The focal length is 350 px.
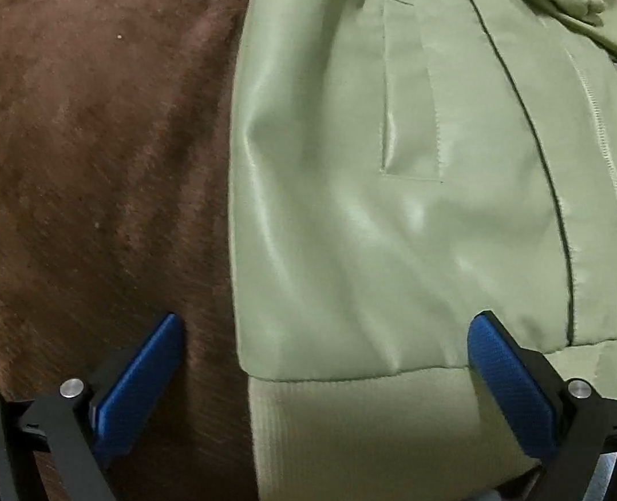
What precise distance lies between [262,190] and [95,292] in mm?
66

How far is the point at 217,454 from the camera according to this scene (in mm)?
99

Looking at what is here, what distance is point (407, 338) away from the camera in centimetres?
11.1

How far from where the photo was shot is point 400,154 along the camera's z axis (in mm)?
135

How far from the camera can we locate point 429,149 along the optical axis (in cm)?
14.0

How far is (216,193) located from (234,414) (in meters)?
0.07

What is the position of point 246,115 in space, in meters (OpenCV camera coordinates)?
(-0.022, -0.047, 0.118)

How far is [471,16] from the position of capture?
185 millimetres

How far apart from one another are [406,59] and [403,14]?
4.3cm

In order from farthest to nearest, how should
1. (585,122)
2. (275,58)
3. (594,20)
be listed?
(594,20), (585,122), (275,58)

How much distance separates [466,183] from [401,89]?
52 millimetres

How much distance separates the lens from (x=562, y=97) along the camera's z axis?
18.4 centimetres

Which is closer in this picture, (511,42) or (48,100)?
(48,100)

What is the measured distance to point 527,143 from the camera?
0.15 meters

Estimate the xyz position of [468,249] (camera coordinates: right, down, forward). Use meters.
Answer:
(0.063, 0.001, 0.130)

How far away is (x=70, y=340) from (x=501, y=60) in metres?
0.26

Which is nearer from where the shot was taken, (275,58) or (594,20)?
(275,58)

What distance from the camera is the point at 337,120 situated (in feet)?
0.43

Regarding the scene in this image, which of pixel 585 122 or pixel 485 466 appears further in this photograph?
pixel 585 122

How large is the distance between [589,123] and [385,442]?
0.26 meters

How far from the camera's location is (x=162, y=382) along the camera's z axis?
0.09 meters

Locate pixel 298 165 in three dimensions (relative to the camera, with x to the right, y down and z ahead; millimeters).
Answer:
(-3, -28, 116)

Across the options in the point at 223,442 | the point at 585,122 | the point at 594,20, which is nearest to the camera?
the point at 223,442
